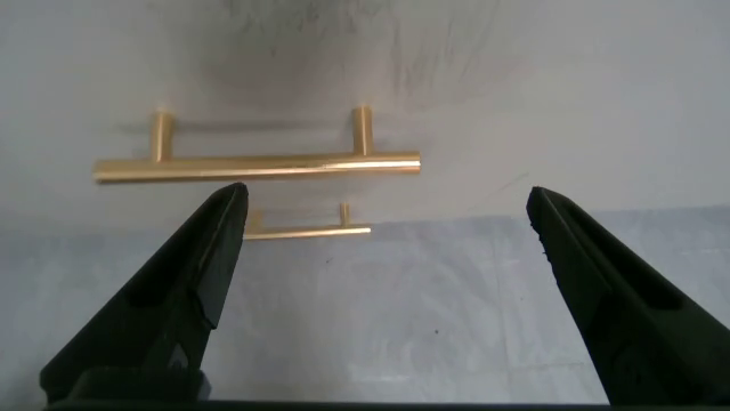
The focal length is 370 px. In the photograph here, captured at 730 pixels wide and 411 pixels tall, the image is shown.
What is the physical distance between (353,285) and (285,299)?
101 millimetres

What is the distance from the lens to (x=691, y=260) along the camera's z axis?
59.0cm

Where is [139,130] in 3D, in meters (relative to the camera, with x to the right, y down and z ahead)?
(-0.149, -0.050, 0.247)

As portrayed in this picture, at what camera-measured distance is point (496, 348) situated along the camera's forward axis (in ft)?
1.862

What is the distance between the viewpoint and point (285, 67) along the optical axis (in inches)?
7.79

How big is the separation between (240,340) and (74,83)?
433 millimetres

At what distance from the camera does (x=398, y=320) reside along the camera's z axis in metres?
0.561

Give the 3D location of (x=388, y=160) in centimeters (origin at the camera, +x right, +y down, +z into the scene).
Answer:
(1.4, -2.5, 21.2)

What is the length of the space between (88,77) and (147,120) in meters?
0.045

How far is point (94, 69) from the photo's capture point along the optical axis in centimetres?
18.8

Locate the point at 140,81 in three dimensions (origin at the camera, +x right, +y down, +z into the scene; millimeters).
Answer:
(-120, -67, 200)

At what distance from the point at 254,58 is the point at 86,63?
0.274 ft

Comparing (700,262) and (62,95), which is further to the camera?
(700,262)

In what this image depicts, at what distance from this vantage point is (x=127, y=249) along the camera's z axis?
20.98 inches

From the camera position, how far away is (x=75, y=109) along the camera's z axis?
22.1cm

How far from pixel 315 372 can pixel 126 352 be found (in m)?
0.525

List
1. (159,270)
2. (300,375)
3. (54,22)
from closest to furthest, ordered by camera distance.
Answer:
(159,270) → (54,22) → (300,375)

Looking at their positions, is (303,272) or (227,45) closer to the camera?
(227,45)

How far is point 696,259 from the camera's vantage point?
591mm

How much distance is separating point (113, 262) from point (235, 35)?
0.492m

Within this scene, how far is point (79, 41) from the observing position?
17.0 cm

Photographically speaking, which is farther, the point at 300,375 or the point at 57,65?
the point at 300,375

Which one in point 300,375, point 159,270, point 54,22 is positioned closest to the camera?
point 159,270
